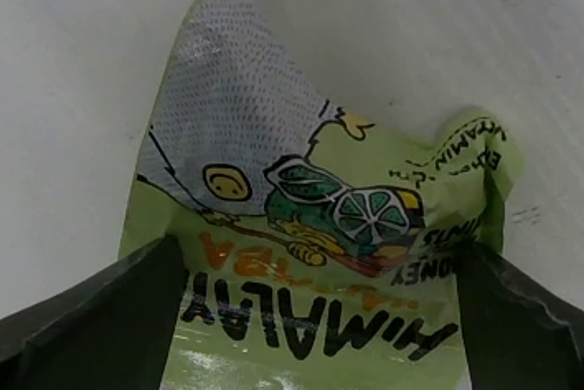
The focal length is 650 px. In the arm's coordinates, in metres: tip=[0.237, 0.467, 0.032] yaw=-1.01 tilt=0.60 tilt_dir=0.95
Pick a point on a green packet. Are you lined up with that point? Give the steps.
Green packet: pixel (314, 258)
Where the gripper would land if lowered vertically: (319, 257)
Error right in the image: about 0.002 m
Error up in the image: about 0.005 m
Image right, in the arm's axes = (cos(yaw), sin(yaw)) = (cos(-1.01), sin(-1.01)) = (0.532, -0.847)
Image up, in the arm's axes = (-sin(yaw), cos(yaw)) = (0.847, 0.532)
Move = error right * image right + error up * image up = 0.002 * (0.532, -0.847) + 0.005 * (0.847, 0.532) = (0.005, 0.001) m
Goal = tip + move = (0.237, 0.467) + (0.005, 0.001) = (0.242, 0.468) m
Distance to move = sqrt(0.005^2 + 0.001^2) = 0.005 m
Lined up (within 0.02 m)? 0.005 < 0.02, so yes
